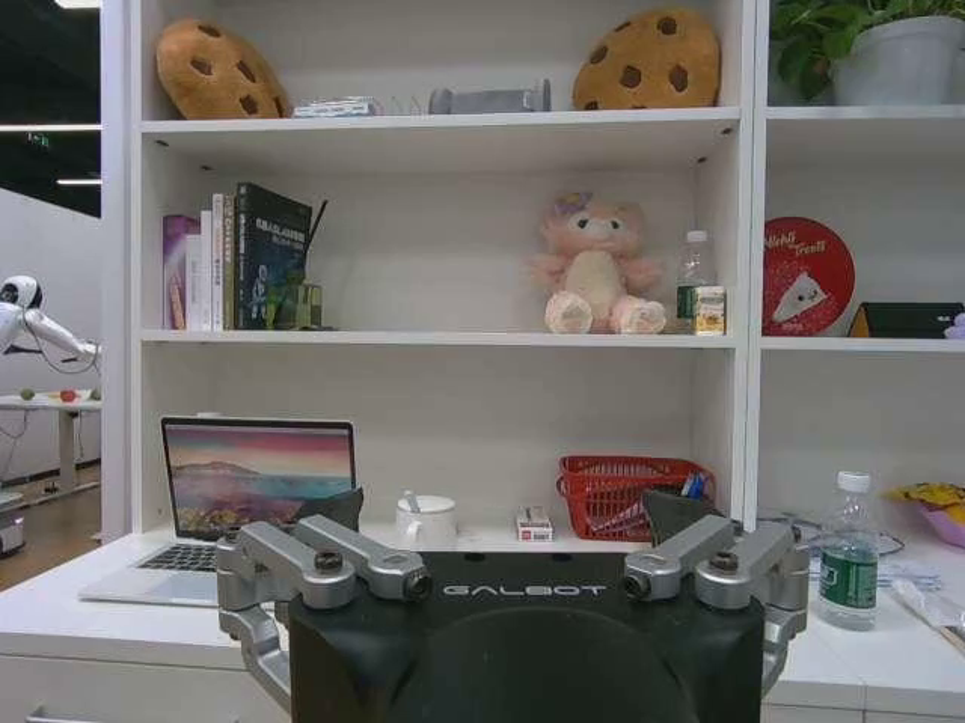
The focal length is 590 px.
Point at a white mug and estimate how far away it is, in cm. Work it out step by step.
Pixel: (427, 527)
Endpoints: (397, 523), (456, 523)
Apparent span = 456 - 397 = 59 px
Real span ≈ 8.3 cm
Distance = focal length · real span / apparent span = 590 · 8.3 / 59 = 83.0 cm
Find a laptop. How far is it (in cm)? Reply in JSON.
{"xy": [238, 473], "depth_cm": 89.6}
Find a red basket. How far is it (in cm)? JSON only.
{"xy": [600, 488], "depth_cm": 97.1}
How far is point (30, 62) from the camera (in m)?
4.17
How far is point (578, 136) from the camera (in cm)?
95.4
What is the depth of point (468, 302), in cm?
116.7
